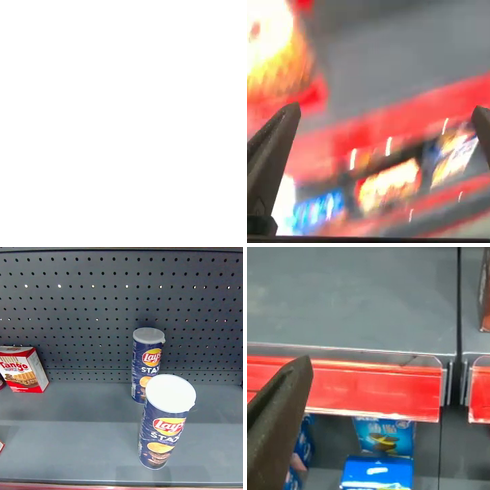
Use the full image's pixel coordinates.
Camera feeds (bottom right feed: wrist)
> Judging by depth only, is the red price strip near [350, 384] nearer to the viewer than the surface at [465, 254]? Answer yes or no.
yes
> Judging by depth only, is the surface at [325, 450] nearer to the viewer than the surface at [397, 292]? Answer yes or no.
no
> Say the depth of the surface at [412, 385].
about 235 mm
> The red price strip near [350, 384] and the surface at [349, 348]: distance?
about 26 mm
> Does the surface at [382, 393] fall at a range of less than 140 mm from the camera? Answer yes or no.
no
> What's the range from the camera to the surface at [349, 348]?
about 245 mm
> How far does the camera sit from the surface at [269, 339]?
about 259 mm
